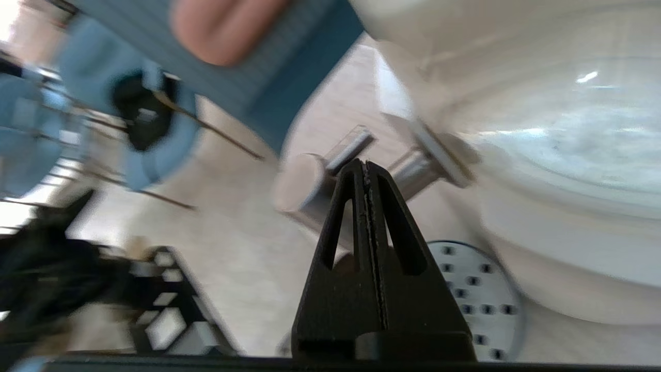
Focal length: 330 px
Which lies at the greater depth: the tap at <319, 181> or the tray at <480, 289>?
the tray

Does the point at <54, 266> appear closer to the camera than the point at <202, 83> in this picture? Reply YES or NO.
YES

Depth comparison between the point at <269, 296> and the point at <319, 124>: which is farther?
the point at <269, 296>

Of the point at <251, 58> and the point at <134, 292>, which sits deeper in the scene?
the point at <251, 58>

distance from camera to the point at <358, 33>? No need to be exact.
981mm

